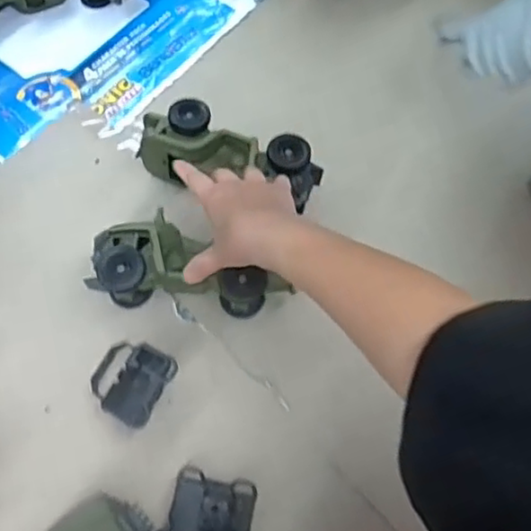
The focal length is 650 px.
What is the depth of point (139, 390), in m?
0.594
